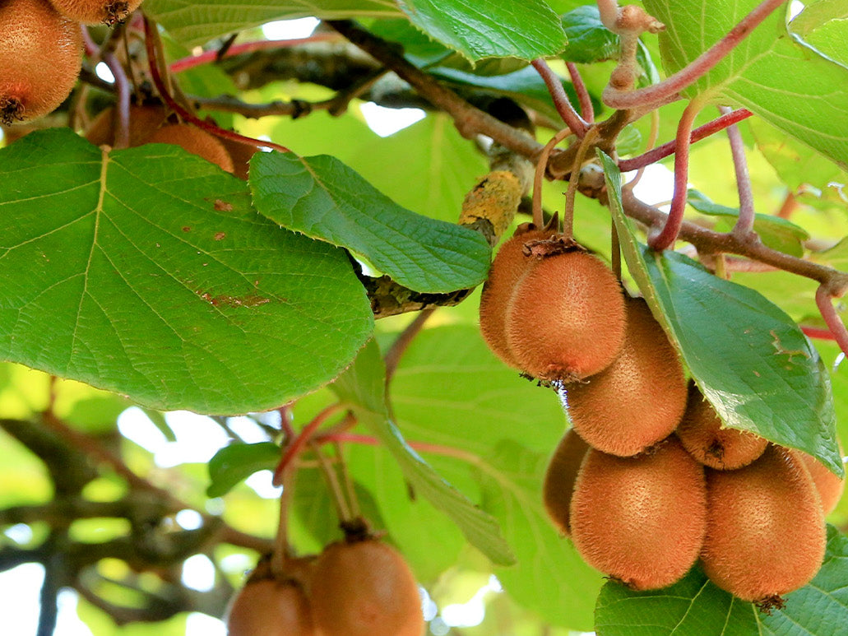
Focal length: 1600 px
| object length the cluster of kiwi fruit located at column 649, row 436 | 17 cm. |
| the fuzzy brown kiwi located at column 763, row 528 width, estimated | 5 cm. |
| camera depth of the fuzzy brown kiwi located at column 763, row 528 | 62 cm. |
| camera range to the cluster of kiwi fruit located at column 649, row 436 | 61 cm. |
| camera depth of the green leaf located at column 99, row 272 | 62 cm. |
